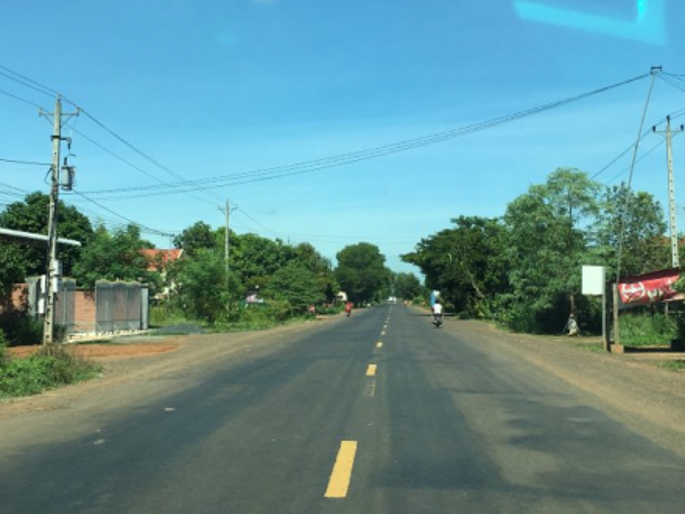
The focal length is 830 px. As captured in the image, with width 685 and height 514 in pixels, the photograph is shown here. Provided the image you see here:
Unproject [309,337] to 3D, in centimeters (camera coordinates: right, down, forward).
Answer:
(-143, 340, 3580)

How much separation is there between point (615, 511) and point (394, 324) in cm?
4548

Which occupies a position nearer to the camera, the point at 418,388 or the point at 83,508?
the point at 83,508

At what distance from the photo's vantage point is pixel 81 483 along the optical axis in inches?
306

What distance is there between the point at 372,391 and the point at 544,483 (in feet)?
23.2

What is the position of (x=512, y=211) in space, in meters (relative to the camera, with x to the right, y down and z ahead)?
(9.27, -2.51, 45.16)

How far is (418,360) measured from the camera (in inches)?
860

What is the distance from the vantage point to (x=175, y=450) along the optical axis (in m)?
9.32

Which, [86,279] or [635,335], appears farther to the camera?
[86,279]

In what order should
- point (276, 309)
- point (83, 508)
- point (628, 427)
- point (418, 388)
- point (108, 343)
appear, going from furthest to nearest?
1. point (276, 309)
2. point (108, 343)
3. point (418, 388)
4. point (628, 427)
5. point (83, 508)

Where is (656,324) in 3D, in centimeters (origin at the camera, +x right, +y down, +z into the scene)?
(1353, 290, 3609)

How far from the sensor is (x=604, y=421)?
11.6 meters

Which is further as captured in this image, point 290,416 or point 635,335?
point 635,335

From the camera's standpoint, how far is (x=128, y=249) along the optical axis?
47742mm

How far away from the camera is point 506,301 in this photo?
50796 millimetres

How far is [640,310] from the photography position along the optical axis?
3954 cm

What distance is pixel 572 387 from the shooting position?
16091 millimetres

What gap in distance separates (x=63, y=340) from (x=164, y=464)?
26548 mm

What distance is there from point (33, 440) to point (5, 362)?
393 inches

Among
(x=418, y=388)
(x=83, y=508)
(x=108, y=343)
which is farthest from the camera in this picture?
(x=108, y=343)

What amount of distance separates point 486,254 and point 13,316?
4650 centimetres

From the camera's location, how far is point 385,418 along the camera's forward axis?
1161 cm

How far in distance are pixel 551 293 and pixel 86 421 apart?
111ft
